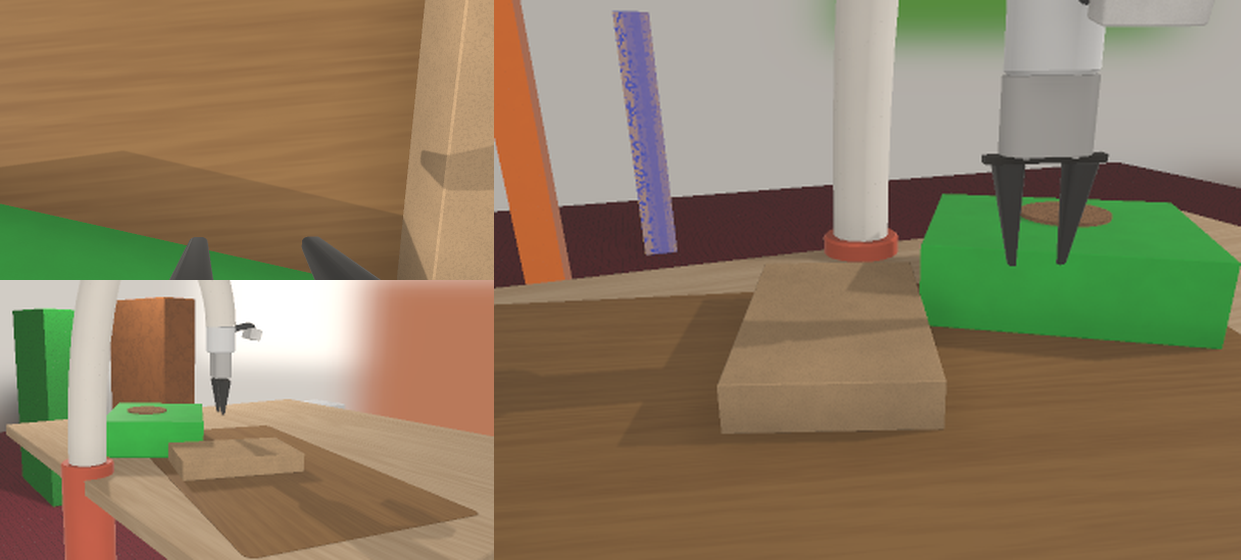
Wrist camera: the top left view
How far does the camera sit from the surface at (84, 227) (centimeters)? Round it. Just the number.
24

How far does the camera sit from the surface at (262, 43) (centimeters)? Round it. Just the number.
23

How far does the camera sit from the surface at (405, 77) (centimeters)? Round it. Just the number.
25

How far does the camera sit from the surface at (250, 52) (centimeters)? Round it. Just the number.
23

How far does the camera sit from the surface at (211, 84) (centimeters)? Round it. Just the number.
24

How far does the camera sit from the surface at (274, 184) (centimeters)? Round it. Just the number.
25

